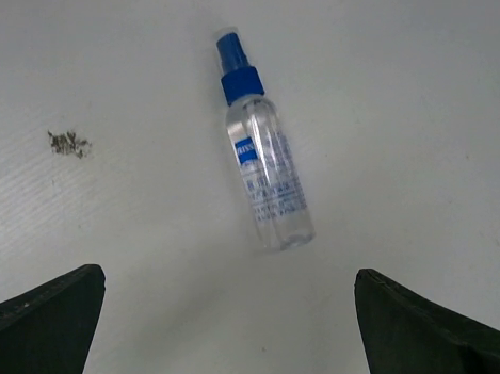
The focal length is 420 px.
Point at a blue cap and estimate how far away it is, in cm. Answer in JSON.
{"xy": [240, 82], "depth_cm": 23.5}
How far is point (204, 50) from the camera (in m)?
0.254
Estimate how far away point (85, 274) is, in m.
0.135
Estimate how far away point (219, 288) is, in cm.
25.7
